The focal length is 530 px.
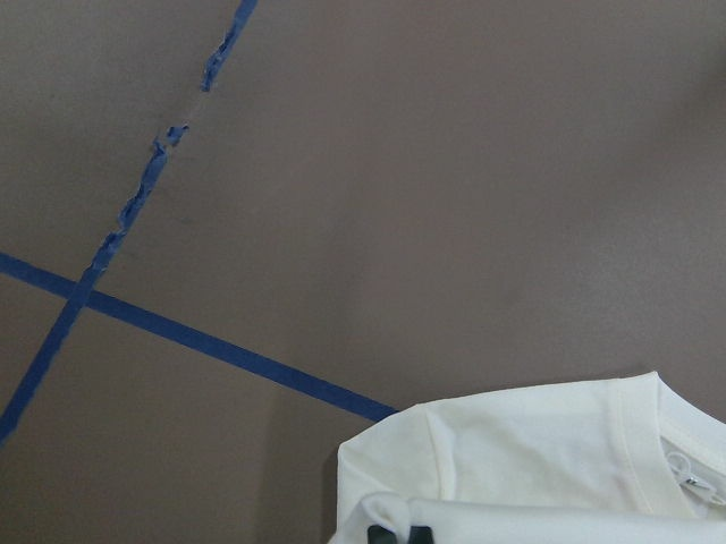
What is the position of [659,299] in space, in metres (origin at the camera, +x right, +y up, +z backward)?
(0.173, -0.014, -0.308)

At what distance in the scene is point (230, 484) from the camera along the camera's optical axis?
10.27 inches

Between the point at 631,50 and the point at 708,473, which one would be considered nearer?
the point at 708,473

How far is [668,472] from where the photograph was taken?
0.274 m

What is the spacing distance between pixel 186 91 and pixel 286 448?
0.732ft

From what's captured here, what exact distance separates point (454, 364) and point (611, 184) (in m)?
0.155

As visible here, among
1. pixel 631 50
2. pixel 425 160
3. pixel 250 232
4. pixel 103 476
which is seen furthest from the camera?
pixel 631 50

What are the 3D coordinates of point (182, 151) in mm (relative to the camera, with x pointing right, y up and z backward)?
(-108, 74, -316)

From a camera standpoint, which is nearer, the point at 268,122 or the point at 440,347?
the point at 440,347

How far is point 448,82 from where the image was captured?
1.127ft

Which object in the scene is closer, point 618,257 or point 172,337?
point 172,337

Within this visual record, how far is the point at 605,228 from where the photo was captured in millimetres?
319

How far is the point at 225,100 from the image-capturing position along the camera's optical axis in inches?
12.91

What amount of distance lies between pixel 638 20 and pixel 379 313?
0.283 m

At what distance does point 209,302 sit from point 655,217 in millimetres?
270

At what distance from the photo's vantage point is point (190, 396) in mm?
273

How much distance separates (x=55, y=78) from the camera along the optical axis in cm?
32.5

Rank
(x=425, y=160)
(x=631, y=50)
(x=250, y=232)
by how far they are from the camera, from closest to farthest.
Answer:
(x=250, y=232) → (x=425, y=160) → (x=631, y=50)

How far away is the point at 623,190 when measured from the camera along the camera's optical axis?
0.328 m

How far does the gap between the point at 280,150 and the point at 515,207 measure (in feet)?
0.480

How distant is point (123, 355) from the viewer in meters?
0.277

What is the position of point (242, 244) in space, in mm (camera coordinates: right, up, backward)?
(-69, 18, -300)

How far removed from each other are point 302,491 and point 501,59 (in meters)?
0.294
